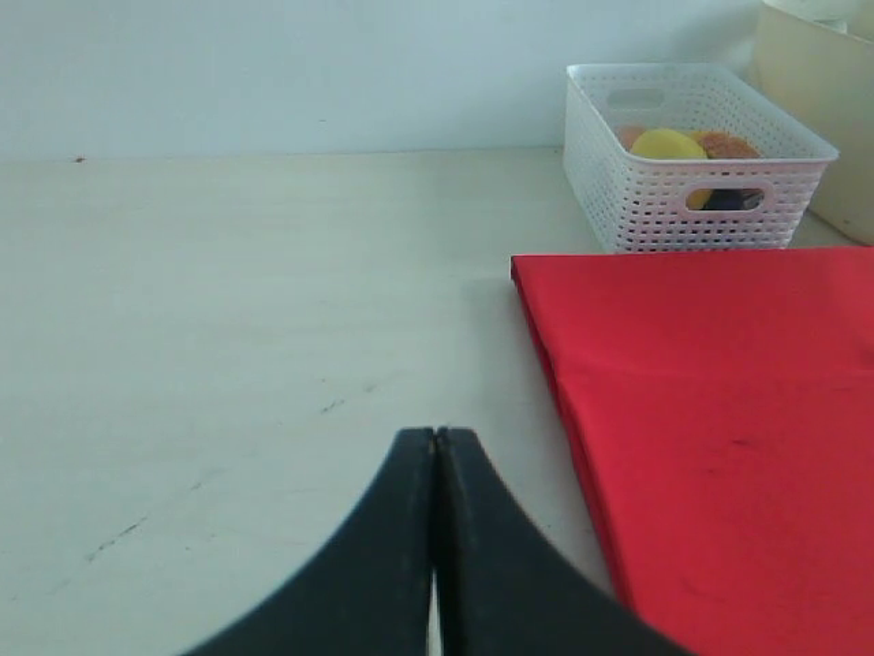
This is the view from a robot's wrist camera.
The depth of the red cloth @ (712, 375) is 37.8 cm.
Laterally, the red cloth lies away from the gripper tips by 15.3 cm to the right.
In the photo, the white perforated basket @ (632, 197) is found to the right of the gripper.
Ignoring sideways offset, the white perforated basket is ahead of the fingertips along the gripper's pointing direction by 35.7 cm.
